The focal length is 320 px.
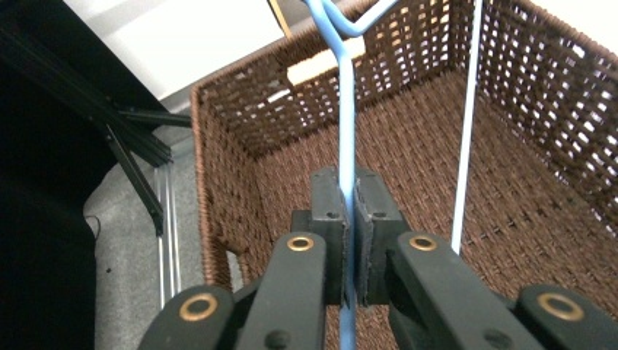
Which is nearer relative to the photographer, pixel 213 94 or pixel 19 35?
pixel 213 94

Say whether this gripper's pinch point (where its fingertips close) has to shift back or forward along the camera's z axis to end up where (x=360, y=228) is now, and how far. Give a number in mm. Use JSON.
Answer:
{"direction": "back", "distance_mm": 30}

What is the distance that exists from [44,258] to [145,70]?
2.564 feet

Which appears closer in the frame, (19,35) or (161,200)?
(19,35)

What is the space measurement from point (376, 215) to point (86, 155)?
1351 millimetres

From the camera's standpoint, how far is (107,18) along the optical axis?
1.116m

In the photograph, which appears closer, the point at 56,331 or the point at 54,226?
the point at 56,331

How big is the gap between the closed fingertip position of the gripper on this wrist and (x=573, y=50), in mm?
190

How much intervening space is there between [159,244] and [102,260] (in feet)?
0.781

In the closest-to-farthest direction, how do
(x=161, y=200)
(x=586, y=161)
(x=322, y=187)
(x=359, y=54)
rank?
(x=322, y=187)
(x=586, y=161)
(x=359, y=54)
(x=161, y=200)

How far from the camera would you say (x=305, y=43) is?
11.11 inches

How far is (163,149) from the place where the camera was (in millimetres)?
1297

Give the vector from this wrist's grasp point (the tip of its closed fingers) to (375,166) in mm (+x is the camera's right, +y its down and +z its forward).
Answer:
(57, -16, 206)

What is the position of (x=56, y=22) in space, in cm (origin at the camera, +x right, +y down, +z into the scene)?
(-70.3, -42.4, 87.2)

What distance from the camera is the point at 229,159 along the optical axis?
0.974ft

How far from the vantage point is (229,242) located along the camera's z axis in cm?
22.6

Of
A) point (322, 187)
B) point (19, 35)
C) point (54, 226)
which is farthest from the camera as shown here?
point (54, 226)

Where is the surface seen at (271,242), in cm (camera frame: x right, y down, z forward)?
(-3.7, 6.7, 31.2)

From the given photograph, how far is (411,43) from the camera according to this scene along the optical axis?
0.315 metres

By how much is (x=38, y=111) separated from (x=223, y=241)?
3.583 feet

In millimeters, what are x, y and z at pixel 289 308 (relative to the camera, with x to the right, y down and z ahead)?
(-3, 23, 54)

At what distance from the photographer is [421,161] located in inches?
12.05

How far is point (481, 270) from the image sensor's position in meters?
0.245

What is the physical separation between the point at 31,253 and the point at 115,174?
0.467m

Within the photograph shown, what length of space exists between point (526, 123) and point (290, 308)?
29.4 centimetres

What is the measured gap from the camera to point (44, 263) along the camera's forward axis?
0.932 meters

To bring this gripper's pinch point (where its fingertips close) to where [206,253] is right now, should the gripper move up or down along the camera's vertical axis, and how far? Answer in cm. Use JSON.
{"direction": "down", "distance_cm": 4.0}
